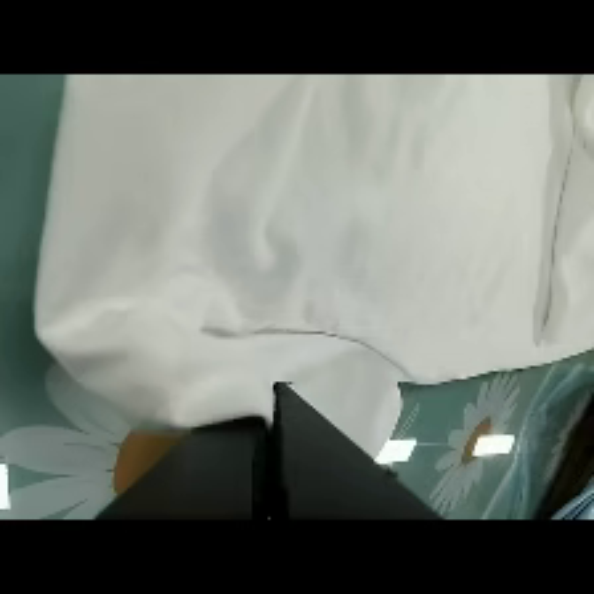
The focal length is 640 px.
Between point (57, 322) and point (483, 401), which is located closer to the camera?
point (57, 322)

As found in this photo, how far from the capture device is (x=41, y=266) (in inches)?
6.08

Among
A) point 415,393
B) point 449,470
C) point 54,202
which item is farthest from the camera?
point 449,470

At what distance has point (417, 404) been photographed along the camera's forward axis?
35.8cm

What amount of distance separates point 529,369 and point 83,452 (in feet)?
1.284

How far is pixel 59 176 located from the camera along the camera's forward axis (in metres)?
0.149

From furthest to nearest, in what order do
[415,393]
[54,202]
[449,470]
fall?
[449,470], [415,393], [54,202]

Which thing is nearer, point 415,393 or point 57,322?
point 57,322

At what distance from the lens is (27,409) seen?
0.167 m

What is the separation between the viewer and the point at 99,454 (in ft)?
0.627

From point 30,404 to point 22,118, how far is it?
0.073m

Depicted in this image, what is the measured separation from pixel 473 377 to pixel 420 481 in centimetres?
7.4

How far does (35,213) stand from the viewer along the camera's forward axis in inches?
5.91

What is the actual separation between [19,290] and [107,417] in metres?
0.052

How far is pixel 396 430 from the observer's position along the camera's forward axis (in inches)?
13.76

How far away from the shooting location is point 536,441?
0.588 metres

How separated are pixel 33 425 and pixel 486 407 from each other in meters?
0.353

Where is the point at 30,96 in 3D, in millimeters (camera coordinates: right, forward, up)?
(-54, 139, 46)

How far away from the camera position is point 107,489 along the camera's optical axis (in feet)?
0.654

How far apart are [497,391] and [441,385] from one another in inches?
4.00

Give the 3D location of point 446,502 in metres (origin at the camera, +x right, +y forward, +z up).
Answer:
(0.123, 0.462, -0.142)

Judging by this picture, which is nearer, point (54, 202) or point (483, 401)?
point (54, 202)

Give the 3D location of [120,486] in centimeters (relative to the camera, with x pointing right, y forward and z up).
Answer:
(-5.0, 20.3, -5.7)
